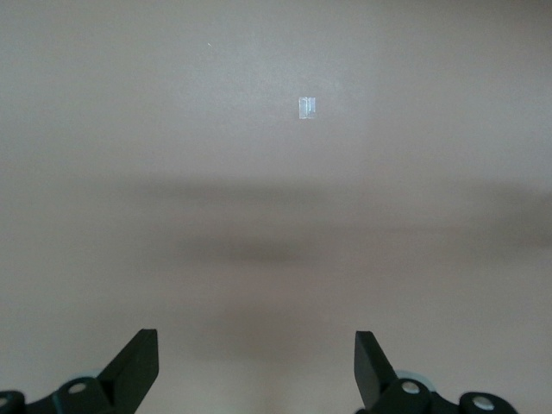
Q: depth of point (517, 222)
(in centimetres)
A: 55.7
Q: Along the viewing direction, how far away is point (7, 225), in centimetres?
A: 51.1
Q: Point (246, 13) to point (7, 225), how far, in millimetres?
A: 479
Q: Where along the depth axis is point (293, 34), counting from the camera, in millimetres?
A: 465
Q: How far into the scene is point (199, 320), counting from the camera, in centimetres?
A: 57.0
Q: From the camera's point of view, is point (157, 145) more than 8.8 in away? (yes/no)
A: yes
